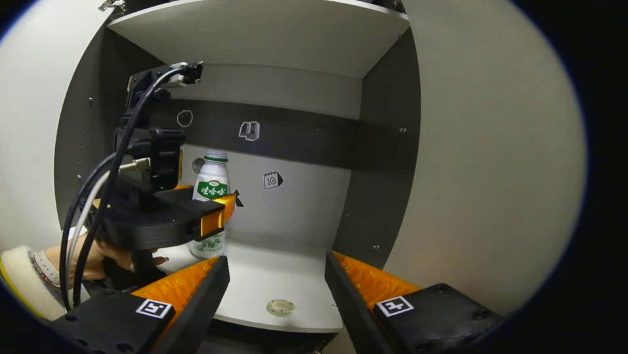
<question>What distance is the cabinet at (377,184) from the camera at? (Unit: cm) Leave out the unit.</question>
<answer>27.7</answer>
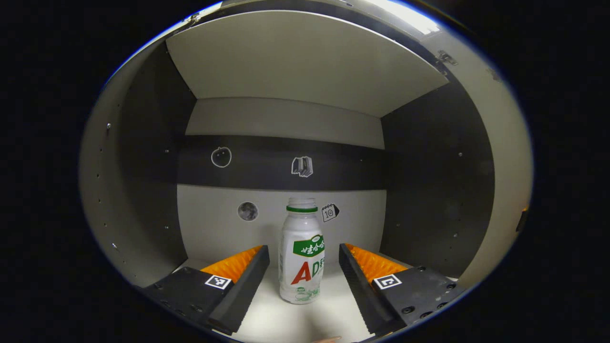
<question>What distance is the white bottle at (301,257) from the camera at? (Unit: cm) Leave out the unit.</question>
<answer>16.0</answer>
